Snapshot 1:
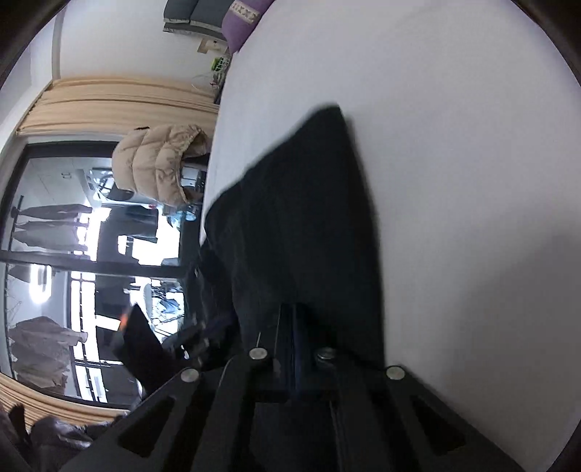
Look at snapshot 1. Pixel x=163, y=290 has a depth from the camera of 2173 millimetres.
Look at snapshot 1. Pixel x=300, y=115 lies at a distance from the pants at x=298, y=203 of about 108 millimetres.
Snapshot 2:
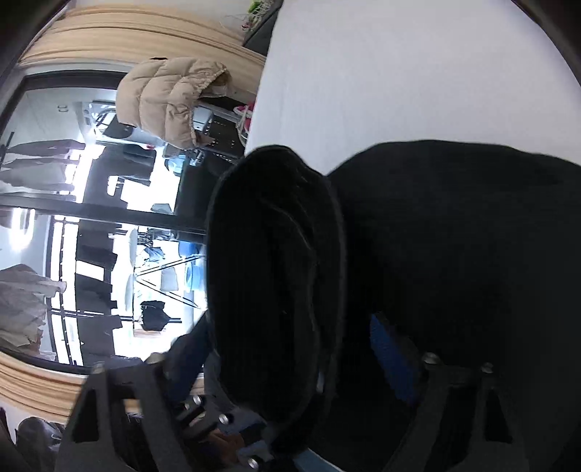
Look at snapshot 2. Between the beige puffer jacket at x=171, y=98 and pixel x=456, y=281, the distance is 1230 millimetres.
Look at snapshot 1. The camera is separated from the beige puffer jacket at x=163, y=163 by 1028 millimetres.
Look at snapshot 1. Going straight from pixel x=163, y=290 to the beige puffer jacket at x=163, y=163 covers 1624 millimetres.
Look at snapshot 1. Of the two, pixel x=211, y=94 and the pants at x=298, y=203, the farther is pixel x=211, y=94.
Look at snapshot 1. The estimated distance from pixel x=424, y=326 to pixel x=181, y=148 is 1394 millimetres.
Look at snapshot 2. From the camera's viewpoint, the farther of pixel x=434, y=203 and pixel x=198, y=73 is pixel x=198, y=73.
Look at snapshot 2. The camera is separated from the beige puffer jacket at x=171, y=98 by 775 millimetres.
